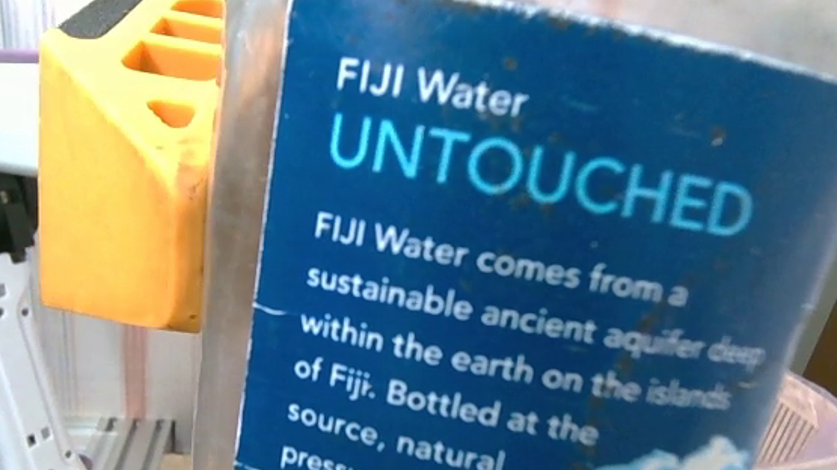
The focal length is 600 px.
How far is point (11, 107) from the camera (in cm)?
28.8
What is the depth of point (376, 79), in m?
0.041
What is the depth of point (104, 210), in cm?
6.4
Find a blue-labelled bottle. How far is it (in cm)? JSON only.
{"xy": [537, 172], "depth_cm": 4.0}
